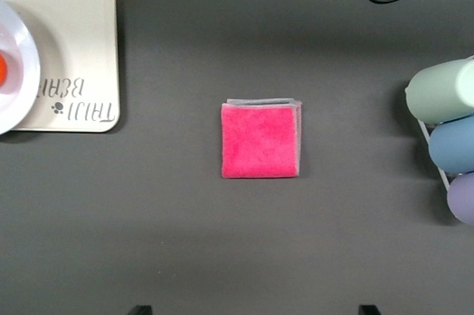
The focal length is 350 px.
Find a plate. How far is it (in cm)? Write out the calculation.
Position in the image: (4, 105)
Opposite edges: (10, 6), (10, 129)
Apparent size = 129 − 6 = 123 px
Actual size ≈ 18.0 cm
Distance from the camera = focal length × actual size / apparent size = 350 × 18.0 / 123 = 51.2 cm
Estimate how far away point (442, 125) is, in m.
0.462
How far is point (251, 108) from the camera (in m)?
0.532
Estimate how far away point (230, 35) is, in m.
0.536
